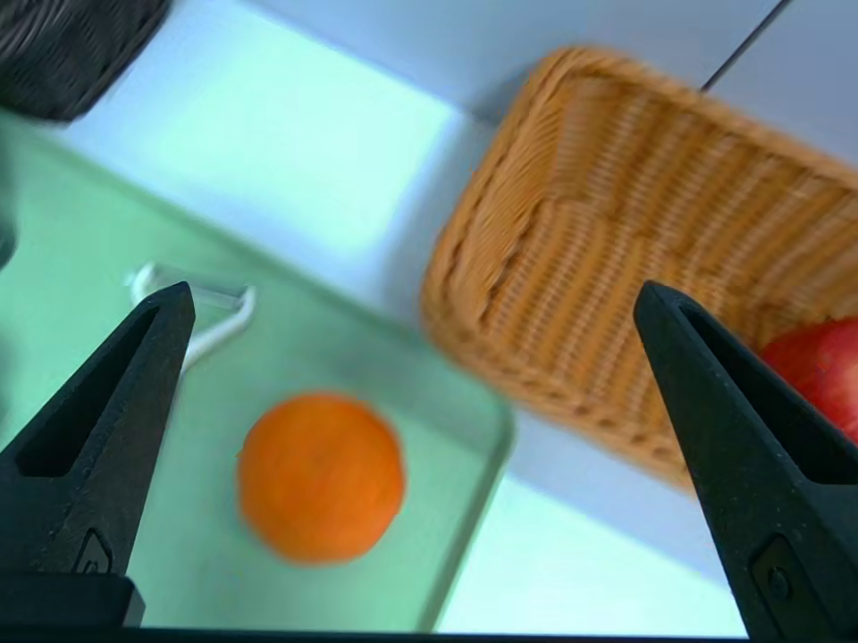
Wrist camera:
In this image, is the orange narrower than 0.03 m? -> no
